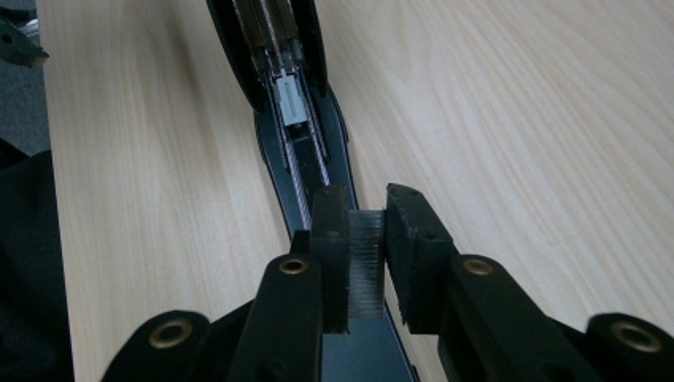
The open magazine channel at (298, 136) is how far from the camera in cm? Roughly 18.2 cm from the viewpoint.
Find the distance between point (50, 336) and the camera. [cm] Point (50, 336) sits about 21.2 cm away.
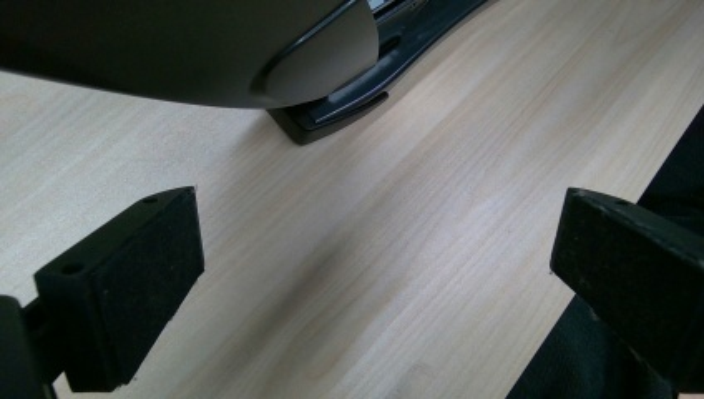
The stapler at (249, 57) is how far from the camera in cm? Roughly 7.7 cm from the viewpoint.
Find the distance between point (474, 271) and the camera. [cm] Point (474, 271) sits about 16.8 cm away.
